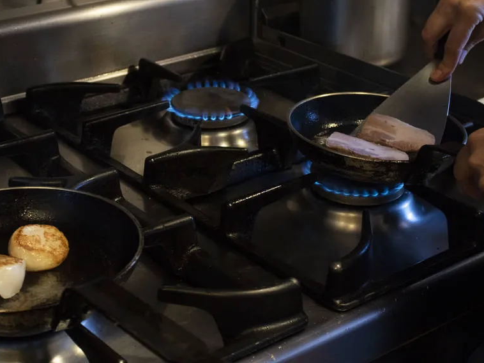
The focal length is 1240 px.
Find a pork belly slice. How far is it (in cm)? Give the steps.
Location: (363, 147)
Edges: (326, 139), (407, 158)
Size in pixels = √((407 − 326)² + (158 − 139)²) = 83 px
True size ≈ 8.9 cm
Depth = focal length × true size / size in pixels = 1240 × 8.9 / 83 = 133.0 cm
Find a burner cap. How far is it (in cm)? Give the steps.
Location: (355, 191)
Edges: (312, 186), (403, 195)
Size in pixels = √((403 − 312)² + (195 − 186)²) = 91 px
True size ≈ 9.9 cm
Depth = focal length × true size / size in pixels = 1240 × 9.9 / 91 = 134.9 cm
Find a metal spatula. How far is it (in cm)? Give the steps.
Location: (421, 100)
Edges: (353, 134), (447, 34)
Size in pixels = √((447 − 353)² + (134 − 34)²) = 137 px
True size ≈ 15.8 cm
Depth = focal length × true size / size in pixels = 1240 × 15.8 / 137 = 143.0 cm
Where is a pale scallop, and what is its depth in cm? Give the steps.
Location: (39, 247)
Edges: (9, 241), (68, 251)
Size in pixels = √((68 − 9)² + (251 − 241)²) = 60 px
True size ≈ 5.8 cm
Depth = focal length × true size / size in pixels = 1240 × 5.8 / 60 = 119.9 cm
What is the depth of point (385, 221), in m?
1.323
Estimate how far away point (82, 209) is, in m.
1.255
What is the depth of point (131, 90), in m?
1.653
